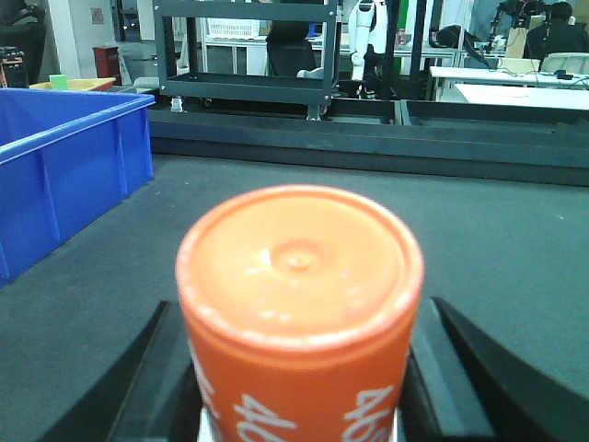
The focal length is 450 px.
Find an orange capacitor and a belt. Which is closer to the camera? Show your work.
Orange capacitor: pixel (299, 295), depth ≈ 8.2 cm
Belt: pixel (515, 239), depth ≈ 73.1 cm
Depths: 8.2 < 73.1
Closer: orange capacitor
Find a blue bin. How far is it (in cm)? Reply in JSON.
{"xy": [55, 157], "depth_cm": 64.6}
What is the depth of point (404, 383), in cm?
9.4
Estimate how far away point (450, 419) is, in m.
0.076
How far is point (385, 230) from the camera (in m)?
0.095
